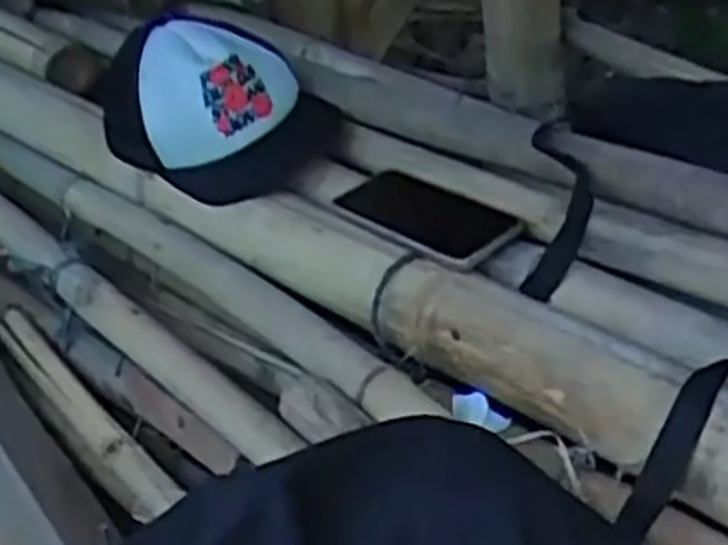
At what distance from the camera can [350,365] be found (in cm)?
74.7

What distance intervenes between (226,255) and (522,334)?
1.047 feet

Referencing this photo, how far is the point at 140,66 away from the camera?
1027 millimetres

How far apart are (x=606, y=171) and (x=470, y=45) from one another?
1232mm

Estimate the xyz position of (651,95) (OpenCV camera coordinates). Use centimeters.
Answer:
(22.8, -14.1, 81.2)

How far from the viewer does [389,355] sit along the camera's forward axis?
82.6 centimetres

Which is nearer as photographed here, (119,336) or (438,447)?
(438,447)

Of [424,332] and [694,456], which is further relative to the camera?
[424,332]

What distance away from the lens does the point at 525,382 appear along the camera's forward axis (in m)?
0.731

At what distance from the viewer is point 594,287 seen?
29.97 inches

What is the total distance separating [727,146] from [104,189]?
64.7cm

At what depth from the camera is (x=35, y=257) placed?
1009 mm

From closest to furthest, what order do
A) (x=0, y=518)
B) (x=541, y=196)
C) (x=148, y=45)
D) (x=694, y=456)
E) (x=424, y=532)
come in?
(x=424, y=532)
(x=694, y=456)
(x=0, y=518)
(x=541, y=196)
(x=148, y=45)

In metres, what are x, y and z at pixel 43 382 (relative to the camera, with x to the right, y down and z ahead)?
(-0.305, 0.105, 0.962)

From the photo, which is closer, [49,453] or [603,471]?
[603,471]

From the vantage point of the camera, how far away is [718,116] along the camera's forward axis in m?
0.748

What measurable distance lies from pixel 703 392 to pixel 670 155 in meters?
0.178

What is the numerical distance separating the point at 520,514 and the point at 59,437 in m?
0.565

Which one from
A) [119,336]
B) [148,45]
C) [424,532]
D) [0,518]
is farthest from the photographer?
[148,45]

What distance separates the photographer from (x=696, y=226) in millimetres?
724

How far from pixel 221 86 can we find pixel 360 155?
0.151 m

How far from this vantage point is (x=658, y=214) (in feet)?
2.446

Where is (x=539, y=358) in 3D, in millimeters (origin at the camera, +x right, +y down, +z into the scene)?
(123, 60, 715)
